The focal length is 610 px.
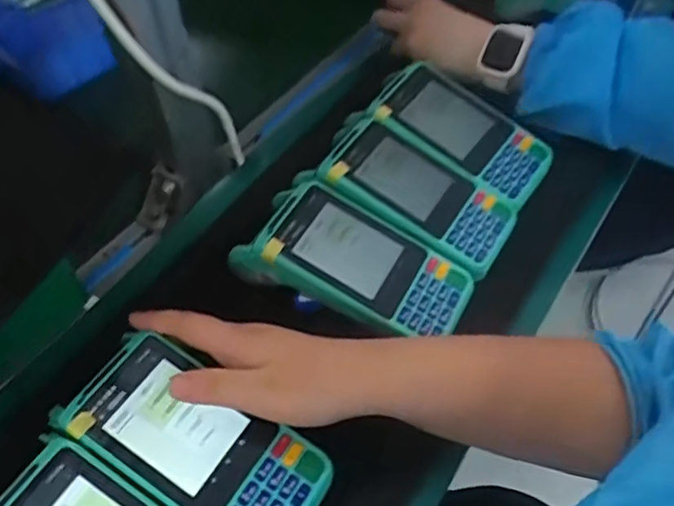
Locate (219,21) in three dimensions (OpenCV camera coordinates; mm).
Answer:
(-227, -449, 1191)

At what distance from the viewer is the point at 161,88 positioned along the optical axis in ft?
1.472

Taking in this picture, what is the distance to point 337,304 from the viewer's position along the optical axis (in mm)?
427

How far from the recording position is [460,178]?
1.638 feet

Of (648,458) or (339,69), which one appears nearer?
(648,458)

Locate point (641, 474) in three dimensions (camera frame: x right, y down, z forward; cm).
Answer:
(12.3, 8.9, 24.8)

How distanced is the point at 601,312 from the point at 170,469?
4.238ft

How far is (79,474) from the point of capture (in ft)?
1.093

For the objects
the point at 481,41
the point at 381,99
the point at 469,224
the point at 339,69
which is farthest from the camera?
the point at 339,69

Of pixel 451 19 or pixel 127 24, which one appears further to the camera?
pixel 451 19

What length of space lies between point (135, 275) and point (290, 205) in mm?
159

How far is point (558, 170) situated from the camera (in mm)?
541

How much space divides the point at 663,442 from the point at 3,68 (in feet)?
2.226

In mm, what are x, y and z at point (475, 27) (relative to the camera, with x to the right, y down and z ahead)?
(136, -222, 605)

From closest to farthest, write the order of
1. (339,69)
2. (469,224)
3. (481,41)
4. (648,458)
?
(648,458) → (469,224) → (481,41) → (339,69)

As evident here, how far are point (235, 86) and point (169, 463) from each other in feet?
3.321

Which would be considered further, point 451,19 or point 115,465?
point 451,19

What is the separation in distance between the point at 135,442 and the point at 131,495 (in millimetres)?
29

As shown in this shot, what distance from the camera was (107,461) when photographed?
0.340 m

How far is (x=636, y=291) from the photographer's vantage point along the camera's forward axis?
1365 mm

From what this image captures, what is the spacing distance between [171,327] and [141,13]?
0.689 feet

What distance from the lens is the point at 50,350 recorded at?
44.8cm

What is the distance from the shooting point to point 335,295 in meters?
0.422
